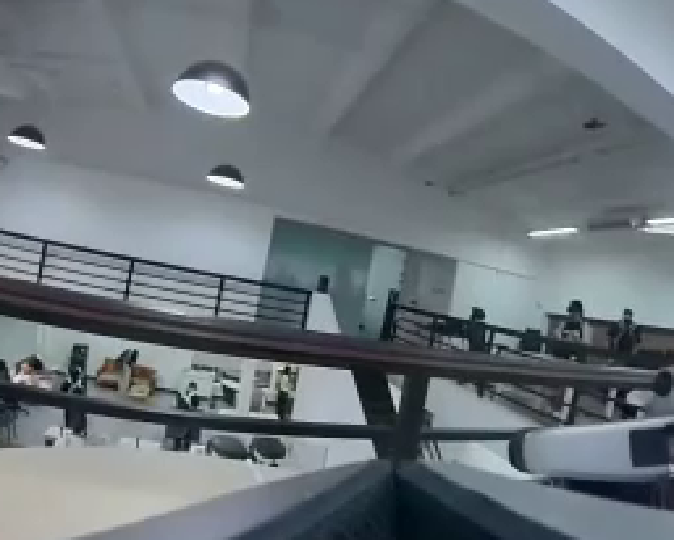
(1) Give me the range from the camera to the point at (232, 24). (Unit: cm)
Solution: 395.2cm
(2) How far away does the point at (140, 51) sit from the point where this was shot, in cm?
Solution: 467.3cm
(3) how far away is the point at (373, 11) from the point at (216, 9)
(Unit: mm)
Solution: 1672mm
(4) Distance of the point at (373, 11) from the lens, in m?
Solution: 3.394m
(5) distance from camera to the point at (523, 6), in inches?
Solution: 45.4in
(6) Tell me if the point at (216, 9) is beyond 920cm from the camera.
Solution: no
